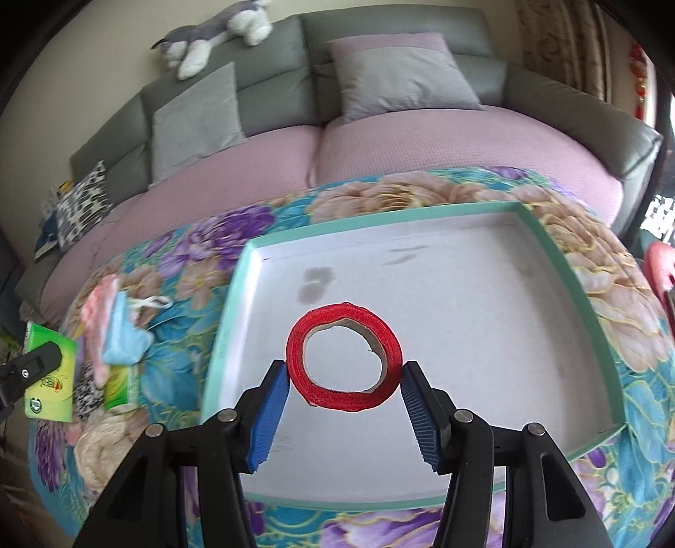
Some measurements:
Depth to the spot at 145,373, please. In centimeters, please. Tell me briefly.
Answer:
The range from the camera to the spot at 145,373 is 21.4 centimeters.
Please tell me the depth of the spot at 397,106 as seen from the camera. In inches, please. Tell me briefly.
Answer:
The spot at 397,106 is at a depth of 21.5 inches.
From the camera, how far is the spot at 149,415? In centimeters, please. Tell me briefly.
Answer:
From the viewpoint of this photo, the spot at 149,415 is 18.5 centimeters away.
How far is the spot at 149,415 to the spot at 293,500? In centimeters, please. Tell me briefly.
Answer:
The distance of the spot at 149,415 from the spot at 293,500 is about 17.5 centimeters.
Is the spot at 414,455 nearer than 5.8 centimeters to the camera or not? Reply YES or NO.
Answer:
NO
